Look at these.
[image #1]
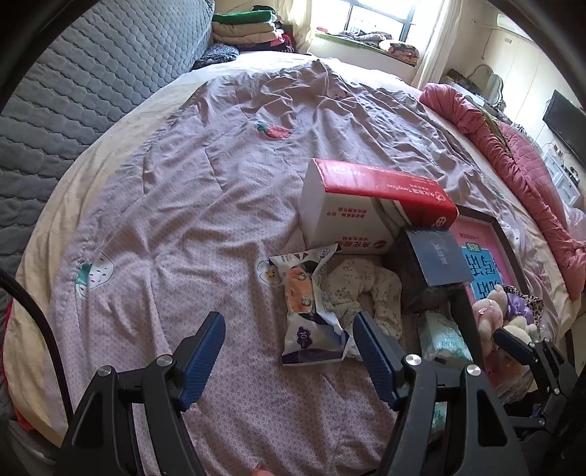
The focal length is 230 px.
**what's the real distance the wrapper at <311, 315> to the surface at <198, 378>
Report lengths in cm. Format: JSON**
{"answer_cm": 11.3}

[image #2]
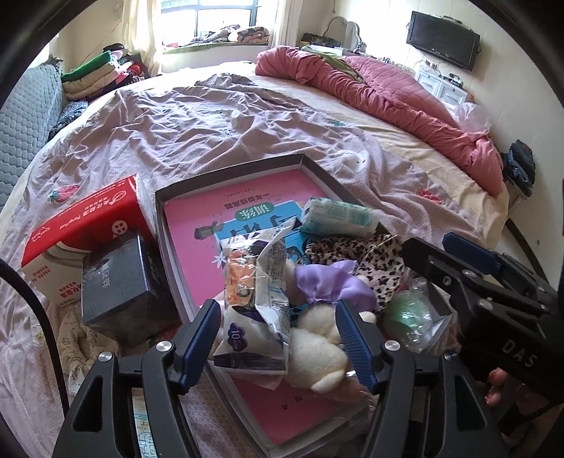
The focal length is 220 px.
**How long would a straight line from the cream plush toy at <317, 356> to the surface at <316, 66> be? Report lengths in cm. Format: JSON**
{"answer_cm": 105.8}

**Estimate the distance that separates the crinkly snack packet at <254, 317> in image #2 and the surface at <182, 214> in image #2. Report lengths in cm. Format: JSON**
{"answer_cm": 17.8}

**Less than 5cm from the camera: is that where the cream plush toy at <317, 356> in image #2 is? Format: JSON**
{"answer": false}

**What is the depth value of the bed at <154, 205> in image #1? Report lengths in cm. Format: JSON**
{"answer_cm": 23.8}

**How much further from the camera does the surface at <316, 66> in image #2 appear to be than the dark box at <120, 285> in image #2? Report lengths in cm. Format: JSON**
{"answer_cm": 57.6}

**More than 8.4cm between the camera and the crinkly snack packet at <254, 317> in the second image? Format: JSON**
{"answer": true}

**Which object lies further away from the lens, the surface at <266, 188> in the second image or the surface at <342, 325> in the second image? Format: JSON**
{"answer": "surface at <266, 188> in the second image"}

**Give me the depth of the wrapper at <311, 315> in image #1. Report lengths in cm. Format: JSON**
{"answer_cm": 17.4}

